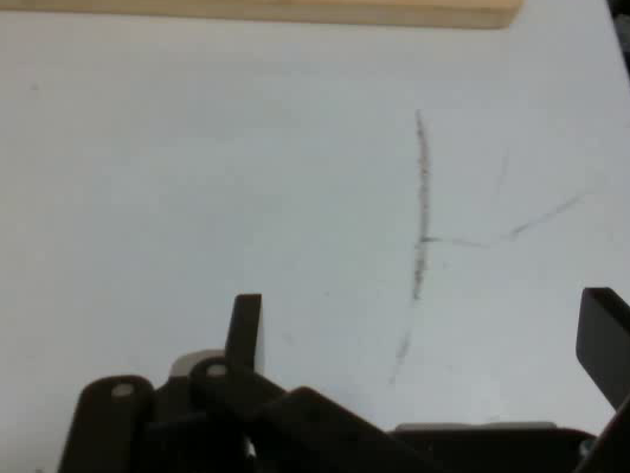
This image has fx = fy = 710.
The distance from the camera to the spot at pixel (338,314) is 33.4 centimetres.
Between the spot at pixel (518,472) and the spot at pixel (419,414), the object deeper in the scene is the spot at pixel (419,414).
In this image, the depth of the spot at pixel (126,115) is roughly 35.8 centimetres.
The 3D distance between the spot at pixel (223,122) and the spot at pixel (126,115) comes to 4.8 centimetres.
The depth at the spot at pixel (223,122) is 36.1 centimetres.
